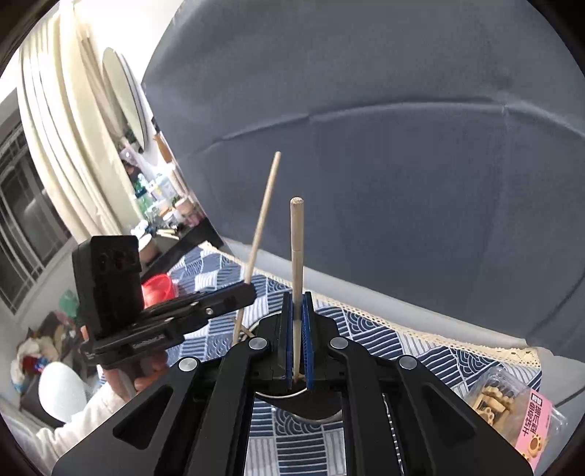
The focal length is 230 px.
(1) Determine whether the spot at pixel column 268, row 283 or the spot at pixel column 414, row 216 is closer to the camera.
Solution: The spot at pixel column 414, row 216
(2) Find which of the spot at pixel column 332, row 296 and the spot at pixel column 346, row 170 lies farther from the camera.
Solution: The spot at pixel column 332, row 296
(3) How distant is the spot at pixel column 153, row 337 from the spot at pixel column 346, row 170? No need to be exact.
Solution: 0.25 meters
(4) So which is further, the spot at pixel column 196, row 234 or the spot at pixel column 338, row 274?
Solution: The spot at pixel column 196, row 234
